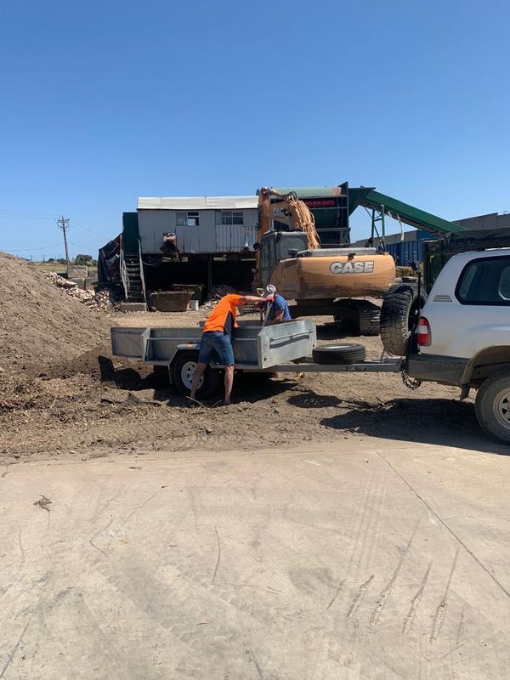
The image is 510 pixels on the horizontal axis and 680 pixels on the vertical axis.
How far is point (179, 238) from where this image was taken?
30.0m

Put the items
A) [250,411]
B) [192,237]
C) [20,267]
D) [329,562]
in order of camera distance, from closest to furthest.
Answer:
[329,562] → [250,411] → [20,267] → [192,237]

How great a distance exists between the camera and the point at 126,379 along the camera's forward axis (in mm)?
8867

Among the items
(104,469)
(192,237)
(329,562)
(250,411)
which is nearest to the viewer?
(329,562)

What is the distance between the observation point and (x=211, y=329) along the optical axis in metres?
7.46

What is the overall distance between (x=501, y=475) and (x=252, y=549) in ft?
8.40

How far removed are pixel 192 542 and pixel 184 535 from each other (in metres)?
0.13

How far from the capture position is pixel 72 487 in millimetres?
4844

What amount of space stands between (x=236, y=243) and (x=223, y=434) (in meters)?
25.1

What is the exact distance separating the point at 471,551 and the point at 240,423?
3.48 meters

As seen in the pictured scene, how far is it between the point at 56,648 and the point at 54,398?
5.11m

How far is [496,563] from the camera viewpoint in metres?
3.48

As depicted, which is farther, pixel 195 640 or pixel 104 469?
pixel 104 469

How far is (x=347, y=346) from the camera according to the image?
25.8 ft

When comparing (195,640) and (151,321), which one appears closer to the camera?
(195,640)

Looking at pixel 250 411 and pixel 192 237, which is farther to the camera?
pixel 192 237

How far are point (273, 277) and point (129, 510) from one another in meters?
10.1

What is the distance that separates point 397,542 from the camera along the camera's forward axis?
3.75 metres

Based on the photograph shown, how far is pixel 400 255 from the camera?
38.9 metres

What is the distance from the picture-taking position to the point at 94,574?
343 cm

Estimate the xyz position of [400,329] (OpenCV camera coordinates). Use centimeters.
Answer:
(179, -13, 673)

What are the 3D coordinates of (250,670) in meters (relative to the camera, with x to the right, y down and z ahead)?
(-0.02, 1.57, 2.61)

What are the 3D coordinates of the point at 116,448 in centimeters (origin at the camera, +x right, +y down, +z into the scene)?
(-152, 119, 600)
